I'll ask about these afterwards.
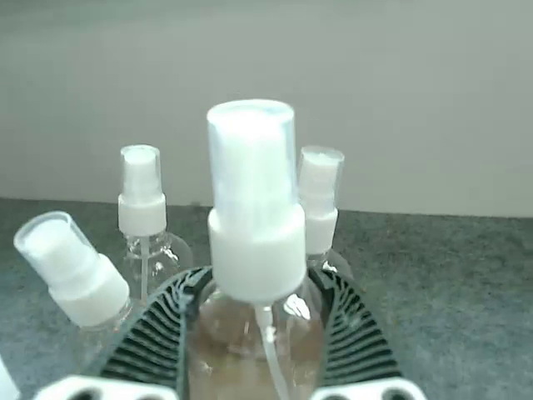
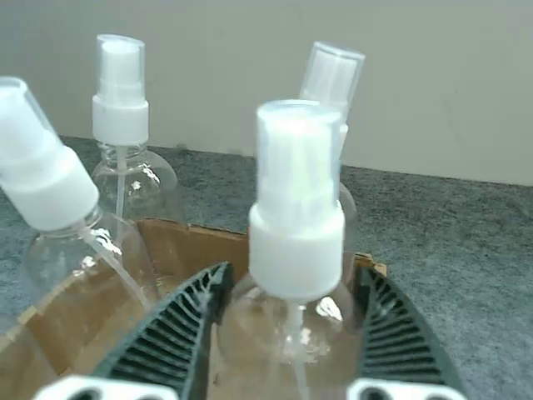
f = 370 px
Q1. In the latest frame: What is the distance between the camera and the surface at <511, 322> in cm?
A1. around 20.5 centimetres

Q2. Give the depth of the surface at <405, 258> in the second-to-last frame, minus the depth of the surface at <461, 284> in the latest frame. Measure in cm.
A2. 7.6 centimetres

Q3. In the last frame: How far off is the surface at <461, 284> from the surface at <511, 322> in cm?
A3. around 3.3 centimetres

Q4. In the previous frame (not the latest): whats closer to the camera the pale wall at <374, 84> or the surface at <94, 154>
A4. the pale wall at <374, 84>

